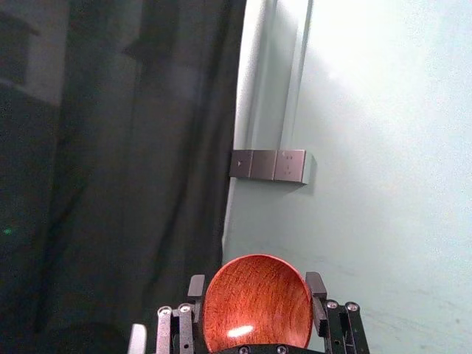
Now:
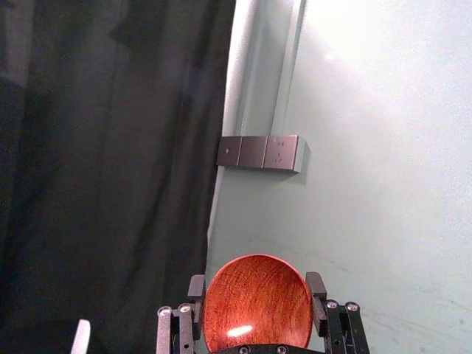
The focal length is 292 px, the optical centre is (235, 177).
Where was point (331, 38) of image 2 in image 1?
[334, 58]
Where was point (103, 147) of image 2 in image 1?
[127, 164]
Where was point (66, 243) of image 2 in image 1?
[95, 252]
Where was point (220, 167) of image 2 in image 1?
[232, 178]
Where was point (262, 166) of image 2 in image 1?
[273, 178]
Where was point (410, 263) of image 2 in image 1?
[410, 268]
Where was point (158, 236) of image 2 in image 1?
[177, 244]
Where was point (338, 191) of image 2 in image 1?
[344, 201]
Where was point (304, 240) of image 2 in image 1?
[313, 247]
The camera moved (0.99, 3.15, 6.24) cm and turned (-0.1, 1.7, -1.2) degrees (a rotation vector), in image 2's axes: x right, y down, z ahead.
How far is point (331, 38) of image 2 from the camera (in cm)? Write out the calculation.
Same point in image 1: (334, 58)
Lens distortion: small
Corrected for the turn = (334, 58) rotated by (0.1, -1.7, 1.2) degrees = (327, 61)
Disparity in y = 61 - 38 = 23 px
Pixels from centre = 61 - 177 = -116 px
Depth = (focal length × move down - pixels from centre × move ahead) / disparity = (292 × 3.15 - (-116) × 6.24) / 23 = (919.8 - (-723.84)) / 23 = 1643.64 / 23 = 71.5 cm
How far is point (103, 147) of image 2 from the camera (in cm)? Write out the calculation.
Same point in image 1: (127, 164)
Lens distortion: small
Corrected for the turn = (127, 164) rotated by (0.1, -1.7, 1.2) degrees = (117, 161)
Disparity in x = 117 - 103 = 14 px
Pixels from centre = 117 - 235 = -118 px
Depth = (focal length × move right - pixels from centre × move ahead) / disparity = (292 × 0.99 - (-118) × 6.24) / 14 = (289.08 - (-736.32)) / 14 = 1025.4 / 14 = 73.2 cm
